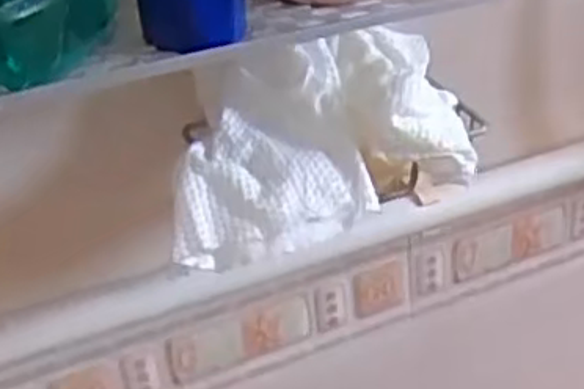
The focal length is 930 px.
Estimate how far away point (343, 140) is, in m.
0.42
